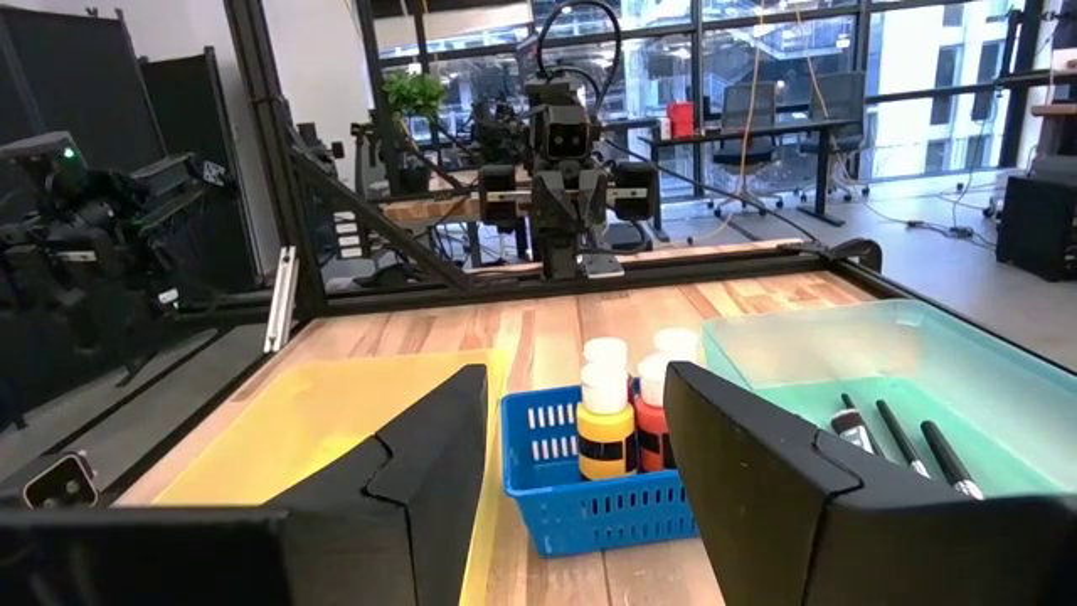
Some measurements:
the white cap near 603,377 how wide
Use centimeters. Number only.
2.4
